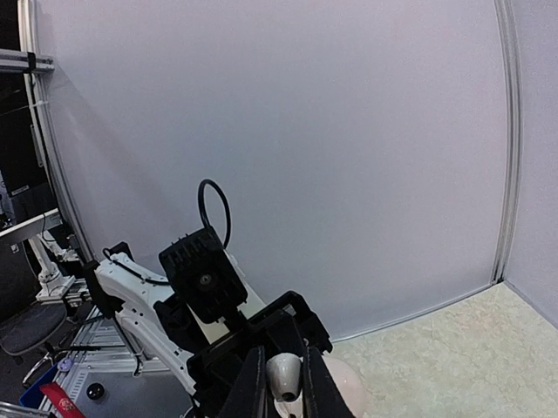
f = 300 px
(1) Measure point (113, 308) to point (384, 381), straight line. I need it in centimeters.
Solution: The distance is about 53.1 cm.
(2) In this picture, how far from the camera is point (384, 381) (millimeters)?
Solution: Its depth is about 504 mm.
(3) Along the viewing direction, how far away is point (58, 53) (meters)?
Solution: The camera is 0.417 m from point (58, 53).
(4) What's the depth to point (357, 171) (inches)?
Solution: The depth is 22.2 in.
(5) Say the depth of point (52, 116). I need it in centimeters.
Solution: Approximately 45.7 cm.
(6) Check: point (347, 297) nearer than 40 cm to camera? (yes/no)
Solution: No
